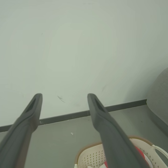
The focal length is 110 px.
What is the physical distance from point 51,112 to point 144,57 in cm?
61.7

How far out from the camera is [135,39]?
585 mm

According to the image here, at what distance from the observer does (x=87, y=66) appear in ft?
1.956

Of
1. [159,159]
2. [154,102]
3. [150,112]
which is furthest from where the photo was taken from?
[150,112]

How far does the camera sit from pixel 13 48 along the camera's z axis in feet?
1.499

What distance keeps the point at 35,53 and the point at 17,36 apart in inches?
3.96

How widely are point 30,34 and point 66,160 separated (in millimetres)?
589

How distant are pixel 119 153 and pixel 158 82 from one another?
2.036 ft

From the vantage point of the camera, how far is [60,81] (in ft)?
1.971

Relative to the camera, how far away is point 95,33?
1.706 ft

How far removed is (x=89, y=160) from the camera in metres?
0.451

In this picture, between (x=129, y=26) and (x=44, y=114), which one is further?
(x=44, y=114)

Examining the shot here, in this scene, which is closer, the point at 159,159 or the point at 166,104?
the point at 159,159

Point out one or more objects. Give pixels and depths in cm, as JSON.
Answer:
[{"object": "basket", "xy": [90, 156], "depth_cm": 44.6}]

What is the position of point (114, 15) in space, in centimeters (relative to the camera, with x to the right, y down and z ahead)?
(13.1, -29.6, 50.2)

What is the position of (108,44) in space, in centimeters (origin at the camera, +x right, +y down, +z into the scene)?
(11.5, -19.0, 56.3)

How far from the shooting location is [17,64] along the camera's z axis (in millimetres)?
496

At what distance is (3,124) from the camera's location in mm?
650
